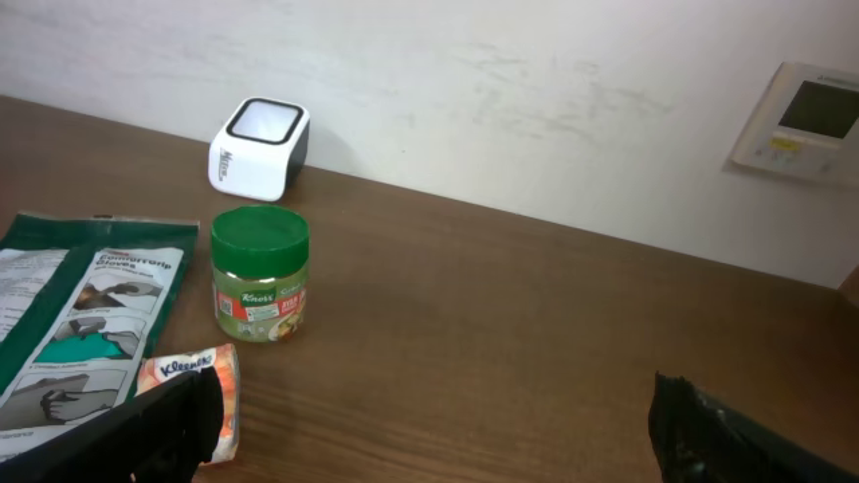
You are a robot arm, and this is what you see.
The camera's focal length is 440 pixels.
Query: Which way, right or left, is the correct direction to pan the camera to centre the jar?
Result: left
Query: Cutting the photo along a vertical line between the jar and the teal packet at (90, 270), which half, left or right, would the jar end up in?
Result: right
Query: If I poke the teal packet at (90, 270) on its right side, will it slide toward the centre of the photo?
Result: no
